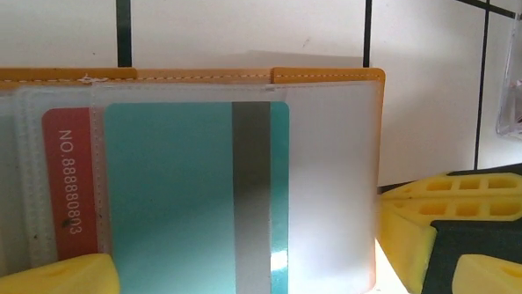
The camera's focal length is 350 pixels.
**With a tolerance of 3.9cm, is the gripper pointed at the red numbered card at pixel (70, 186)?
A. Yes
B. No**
B

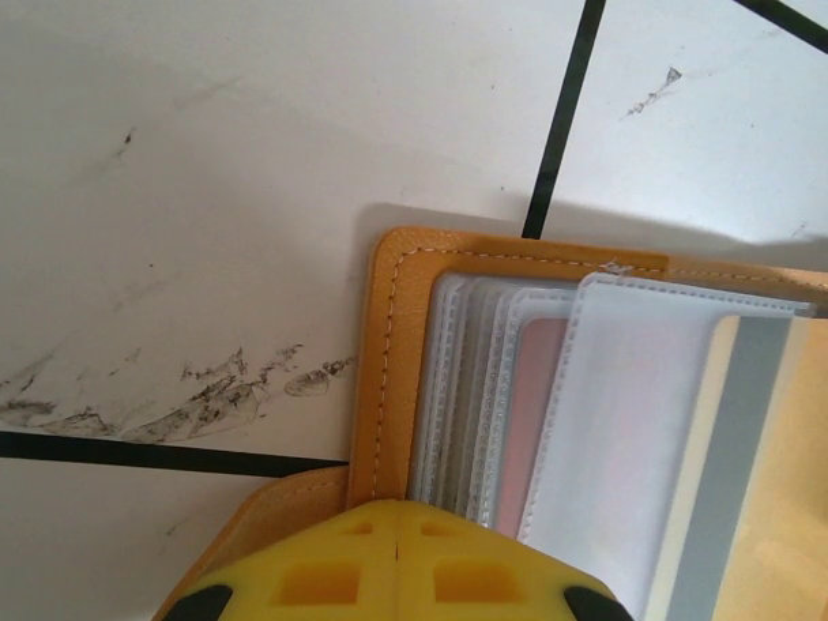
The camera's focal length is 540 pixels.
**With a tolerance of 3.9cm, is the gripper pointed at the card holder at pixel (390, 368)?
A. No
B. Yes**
B

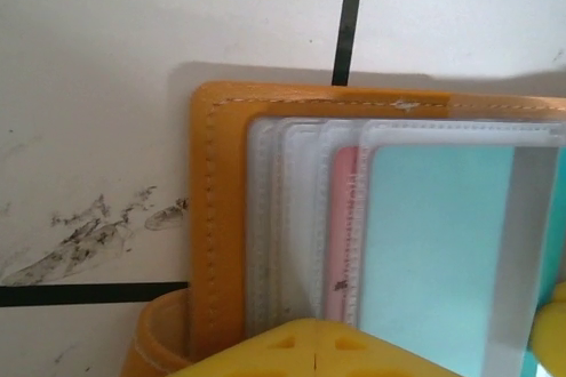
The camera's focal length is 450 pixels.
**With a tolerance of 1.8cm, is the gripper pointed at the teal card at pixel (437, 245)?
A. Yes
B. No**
B

